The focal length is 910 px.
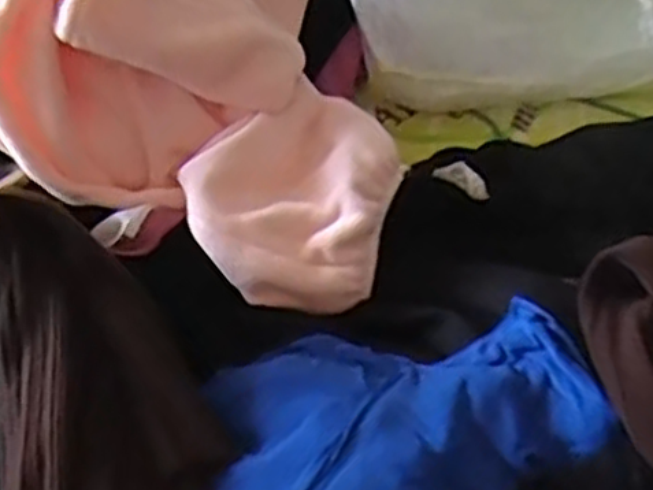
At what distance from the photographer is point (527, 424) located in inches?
22.21

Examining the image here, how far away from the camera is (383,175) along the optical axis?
690mm

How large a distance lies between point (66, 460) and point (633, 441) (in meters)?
0.34

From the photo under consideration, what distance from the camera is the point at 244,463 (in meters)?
0.58

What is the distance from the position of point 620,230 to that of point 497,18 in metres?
0.35

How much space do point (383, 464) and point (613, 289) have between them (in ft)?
0.63

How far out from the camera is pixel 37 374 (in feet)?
1.92

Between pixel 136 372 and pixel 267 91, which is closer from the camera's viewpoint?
pixel 136 372

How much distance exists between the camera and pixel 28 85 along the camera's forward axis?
2.289 ft

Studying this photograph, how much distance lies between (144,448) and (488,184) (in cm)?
34.0

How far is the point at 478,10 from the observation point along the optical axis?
0.99 meters

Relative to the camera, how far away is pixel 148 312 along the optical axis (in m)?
0.61

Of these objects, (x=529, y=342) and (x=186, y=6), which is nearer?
(x=529, y=342)

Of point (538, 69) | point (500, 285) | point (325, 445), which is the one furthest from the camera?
point (538, 69)

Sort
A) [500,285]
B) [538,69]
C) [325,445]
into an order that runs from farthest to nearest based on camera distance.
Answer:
[538,69] > [500,285] > [325,445]

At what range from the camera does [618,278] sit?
1.937 feet

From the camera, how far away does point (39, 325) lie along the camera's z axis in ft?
1.95

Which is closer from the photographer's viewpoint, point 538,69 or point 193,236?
point 193,236

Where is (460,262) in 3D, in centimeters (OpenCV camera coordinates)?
(10.3, 1.3, 69.7)

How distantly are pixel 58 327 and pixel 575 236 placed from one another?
0.40 metres

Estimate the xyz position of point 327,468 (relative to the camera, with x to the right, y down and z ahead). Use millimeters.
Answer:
(1, 135, 546)

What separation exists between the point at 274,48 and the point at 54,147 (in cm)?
18.6

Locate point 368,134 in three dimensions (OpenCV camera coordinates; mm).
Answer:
(33, -85, 711)
